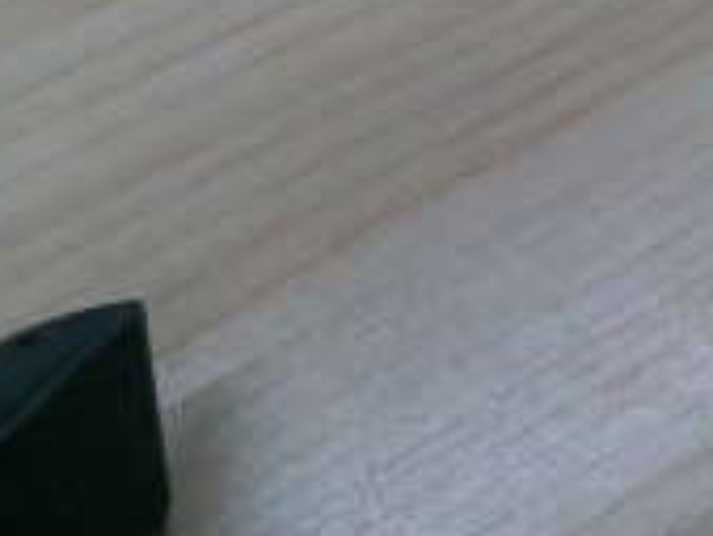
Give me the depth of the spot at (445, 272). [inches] The spot at (445, 272) sits about 4.7 in away.
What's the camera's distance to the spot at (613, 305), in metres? 0.114 m or so.
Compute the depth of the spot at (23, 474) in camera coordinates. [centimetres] 7.0 cm, roughly.
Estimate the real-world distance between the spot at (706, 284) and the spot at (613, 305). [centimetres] approx 1.3 cm
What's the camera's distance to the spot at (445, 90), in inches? Its depth is about 5.2 in.
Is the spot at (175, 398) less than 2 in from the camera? No
